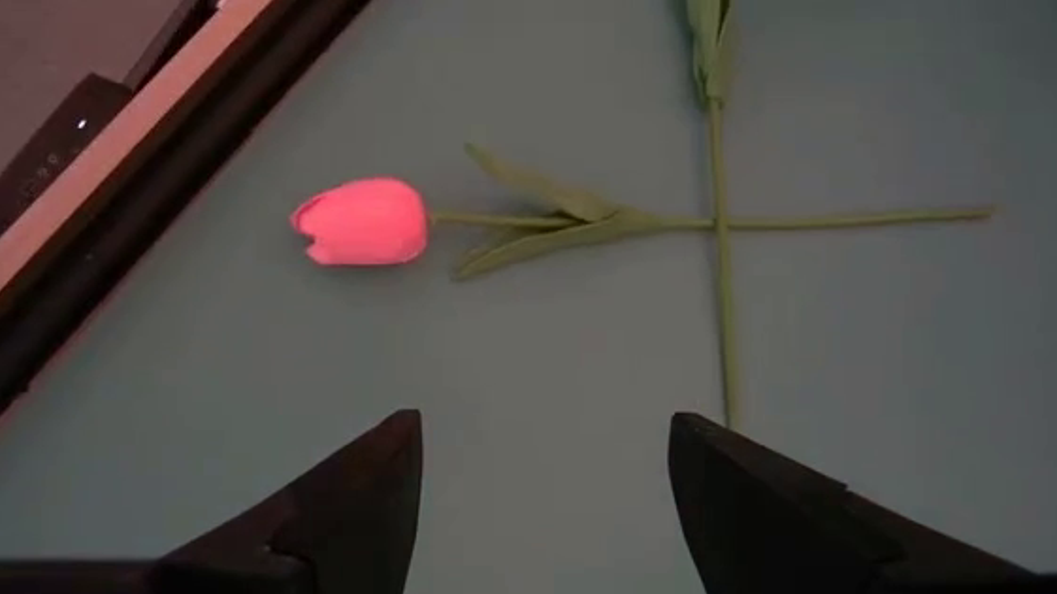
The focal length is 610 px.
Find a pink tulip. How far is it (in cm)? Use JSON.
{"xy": [364, 225], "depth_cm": 23.0}
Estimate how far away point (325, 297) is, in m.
0.25
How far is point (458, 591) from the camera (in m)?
0.25
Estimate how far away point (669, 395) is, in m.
0.27
